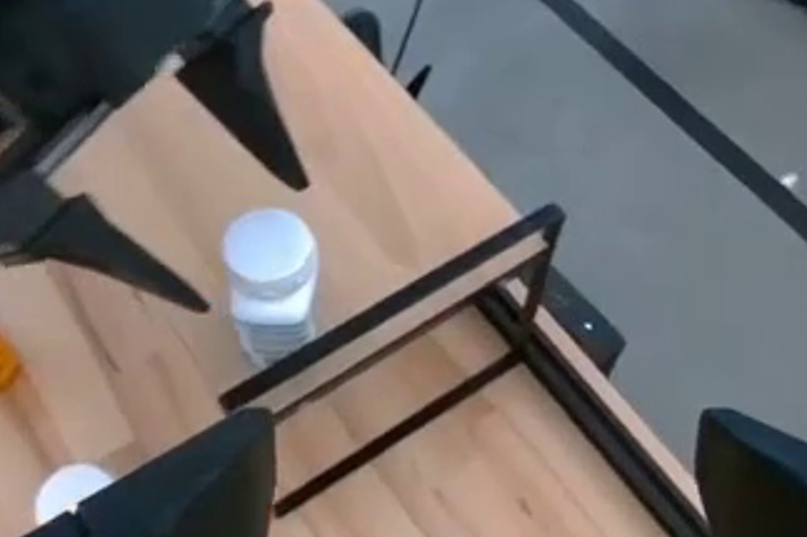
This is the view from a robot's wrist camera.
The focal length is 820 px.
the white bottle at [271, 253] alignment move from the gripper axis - 8cm to the left, 5cm down
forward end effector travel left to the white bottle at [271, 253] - 24cm
